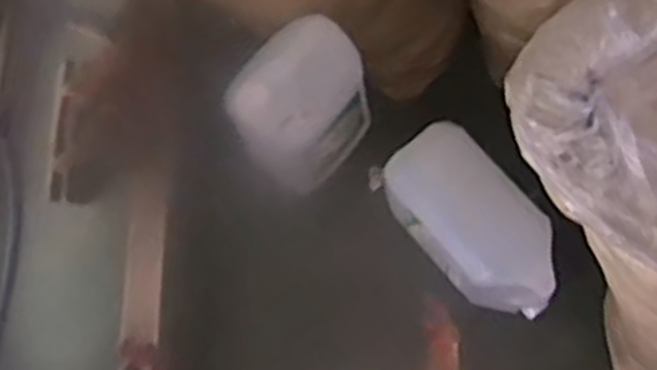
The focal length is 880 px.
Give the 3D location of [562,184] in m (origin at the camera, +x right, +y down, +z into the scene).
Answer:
(0.283, -0.001, 1.049)

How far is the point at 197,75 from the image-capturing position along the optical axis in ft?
5.154

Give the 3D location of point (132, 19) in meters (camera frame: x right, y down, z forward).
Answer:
(-0.332, -0.282, 1.543)

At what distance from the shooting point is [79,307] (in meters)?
1.714

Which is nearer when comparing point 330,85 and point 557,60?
point 557,60

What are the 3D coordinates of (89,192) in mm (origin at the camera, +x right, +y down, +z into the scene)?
(-446, 14, 1710)

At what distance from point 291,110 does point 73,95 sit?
0.533 metres

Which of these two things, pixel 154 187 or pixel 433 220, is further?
pixel 154 187

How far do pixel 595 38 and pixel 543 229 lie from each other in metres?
0.502

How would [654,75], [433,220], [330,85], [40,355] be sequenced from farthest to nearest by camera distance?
[40,355]
[433,220]
[330,85]
[654,75]

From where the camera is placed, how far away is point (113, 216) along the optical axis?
1.729 m

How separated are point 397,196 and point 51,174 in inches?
25.56

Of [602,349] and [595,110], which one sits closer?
[595,110]

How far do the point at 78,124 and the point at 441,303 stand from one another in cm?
73.9

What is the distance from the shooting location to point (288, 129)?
135.1 cm

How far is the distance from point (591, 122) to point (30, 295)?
1.093 metres

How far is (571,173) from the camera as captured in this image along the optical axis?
1026 millimetres

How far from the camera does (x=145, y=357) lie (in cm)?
133.7

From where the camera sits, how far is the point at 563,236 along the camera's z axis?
154.4cm

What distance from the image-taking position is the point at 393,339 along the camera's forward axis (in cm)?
153.0

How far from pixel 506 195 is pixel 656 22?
0.494m

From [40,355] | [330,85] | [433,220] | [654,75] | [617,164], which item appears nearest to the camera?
[617,164]

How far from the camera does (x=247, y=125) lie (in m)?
1.367
